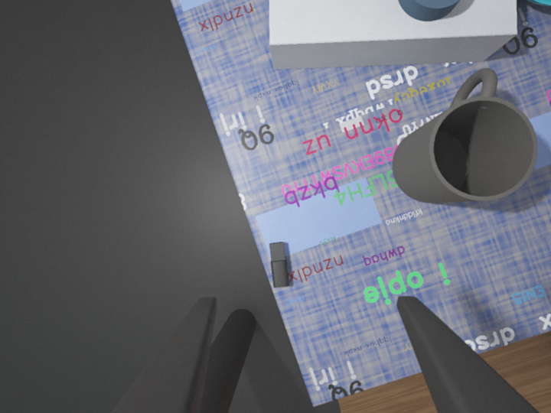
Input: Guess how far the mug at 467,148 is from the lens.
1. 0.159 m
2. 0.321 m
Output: 2
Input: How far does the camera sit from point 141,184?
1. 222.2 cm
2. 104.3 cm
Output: 2
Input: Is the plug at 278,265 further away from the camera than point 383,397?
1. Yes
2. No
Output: 2
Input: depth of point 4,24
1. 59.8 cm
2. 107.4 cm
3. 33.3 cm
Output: 2
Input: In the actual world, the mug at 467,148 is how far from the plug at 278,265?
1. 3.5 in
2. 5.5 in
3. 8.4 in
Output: 3
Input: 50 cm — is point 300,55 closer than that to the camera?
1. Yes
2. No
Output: 1
